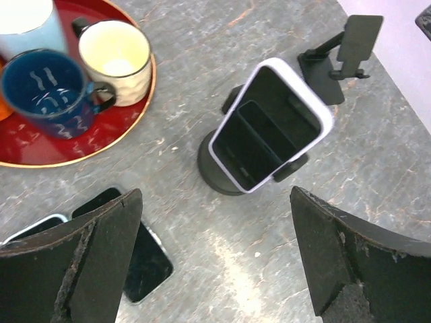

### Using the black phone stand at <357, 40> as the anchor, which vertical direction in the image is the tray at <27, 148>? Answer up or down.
down

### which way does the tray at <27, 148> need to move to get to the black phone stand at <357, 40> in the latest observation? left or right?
right

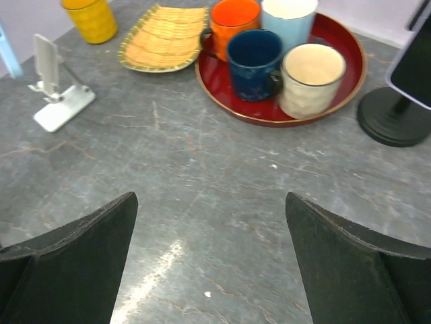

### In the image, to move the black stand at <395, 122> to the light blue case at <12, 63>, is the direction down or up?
up

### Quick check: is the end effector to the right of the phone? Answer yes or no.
no

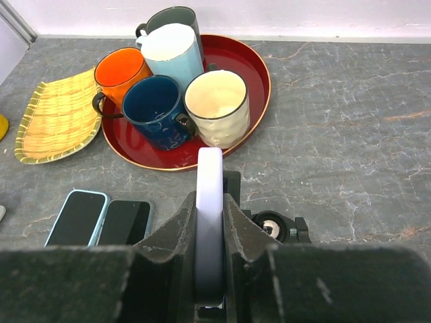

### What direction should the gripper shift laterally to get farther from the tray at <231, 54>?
left

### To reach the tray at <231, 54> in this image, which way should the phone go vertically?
up

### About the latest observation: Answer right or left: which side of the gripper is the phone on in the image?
left

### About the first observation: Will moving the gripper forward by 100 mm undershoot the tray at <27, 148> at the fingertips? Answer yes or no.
yes

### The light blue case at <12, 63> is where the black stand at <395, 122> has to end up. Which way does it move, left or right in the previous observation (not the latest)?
left

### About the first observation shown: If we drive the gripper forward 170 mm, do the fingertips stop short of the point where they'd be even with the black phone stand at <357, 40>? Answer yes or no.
yes

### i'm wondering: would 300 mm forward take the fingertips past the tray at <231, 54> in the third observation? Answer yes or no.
no

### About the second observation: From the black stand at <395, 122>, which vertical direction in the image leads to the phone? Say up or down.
up

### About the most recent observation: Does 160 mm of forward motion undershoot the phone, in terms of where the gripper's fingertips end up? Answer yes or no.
no

